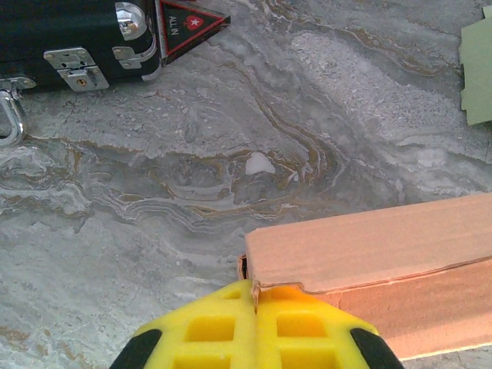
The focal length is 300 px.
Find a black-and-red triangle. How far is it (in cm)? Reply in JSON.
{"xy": [188, 23], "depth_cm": 25.1}
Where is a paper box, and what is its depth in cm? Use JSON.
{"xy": [407, 268], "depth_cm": 8.0}
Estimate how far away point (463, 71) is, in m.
0.255
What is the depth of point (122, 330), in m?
0.187
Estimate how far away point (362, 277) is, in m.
0.078
